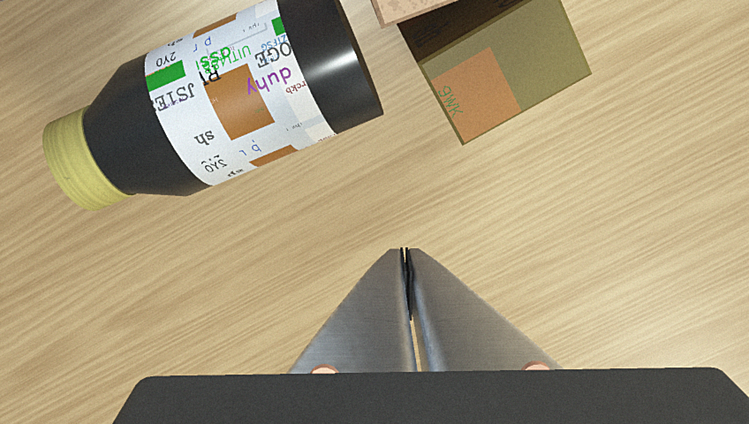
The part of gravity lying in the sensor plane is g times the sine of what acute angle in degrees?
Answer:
26°
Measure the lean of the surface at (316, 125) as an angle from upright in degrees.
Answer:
55°
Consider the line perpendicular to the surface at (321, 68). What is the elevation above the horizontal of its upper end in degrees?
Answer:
81°
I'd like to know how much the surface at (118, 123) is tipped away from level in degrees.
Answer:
38°
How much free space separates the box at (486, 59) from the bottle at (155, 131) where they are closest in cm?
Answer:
1.3cm
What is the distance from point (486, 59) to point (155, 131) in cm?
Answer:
9.0cm
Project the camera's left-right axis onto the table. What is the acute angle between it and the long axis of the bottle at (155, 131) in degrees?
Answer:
22°
